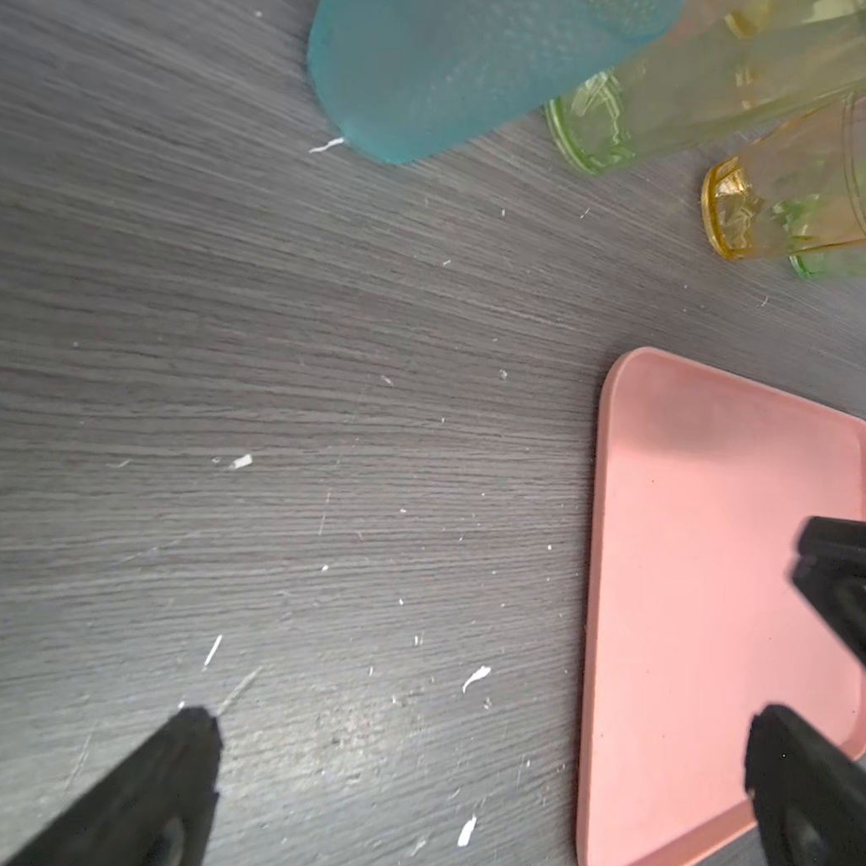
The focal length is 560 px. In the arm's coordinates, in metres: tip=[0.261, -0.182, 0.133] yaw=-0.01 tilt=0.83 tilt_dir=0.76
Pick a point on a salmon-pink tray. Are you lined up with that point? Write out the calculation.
Salmon-pink tray: at (723, 457)
Spot straight below the gripper: (247, 605)
Offset right in the image ≈ 0.307 m
Offset up in the image ≈ 0.049 m
Image right, in the arm's axes = (cos(yaw), sin(yaw)) = (cos(-0.01), sin(-0.01)) = (1.000, -0.010)
Image up, in the arm's axes = (-sin(yaw), cos(yaw)) = (0.010, 1.000)
Move = offset right × image right + offset up × image up = 0.307 × (1.000, -0.010) + 0.049 × (0.010, 1.000) = (0.307, 0.046) m
Target = tip + move = (0.261, -0.182) + (0.307, 0.046) = (0.568, -0.136) m
Distance to move = √(0.307² + 0.046²) = 0.310 m
Lined up (within 0.02 m)? 0.310 ≥ 0.02, so no
